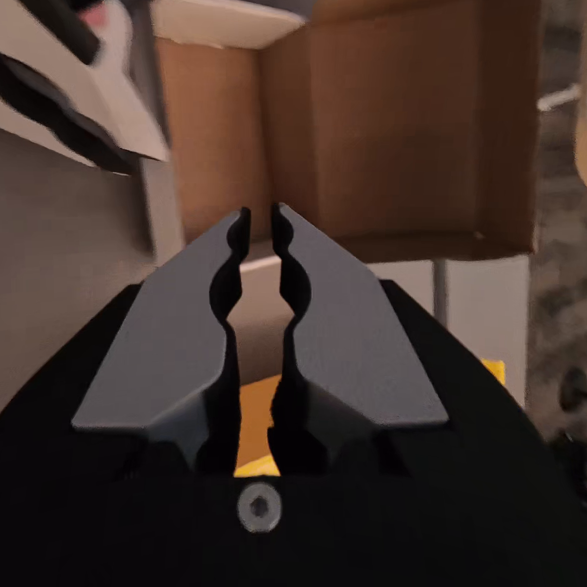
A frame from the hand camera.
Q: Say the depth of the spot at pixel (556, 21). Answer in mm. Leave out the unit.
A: 1618
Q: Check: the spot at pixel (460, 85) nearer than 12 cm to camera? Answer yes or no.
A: no
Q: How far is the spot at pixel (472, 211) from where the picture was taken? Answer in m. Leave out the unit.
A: 0.234
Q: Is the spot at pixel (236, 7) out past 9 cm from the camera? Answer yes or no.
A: yes
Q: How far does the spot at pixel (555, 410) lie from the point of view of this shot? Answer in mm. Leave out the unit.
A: 2227
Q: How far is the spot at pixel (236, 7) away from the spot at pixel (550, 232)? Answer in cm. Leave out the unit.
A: 212.6
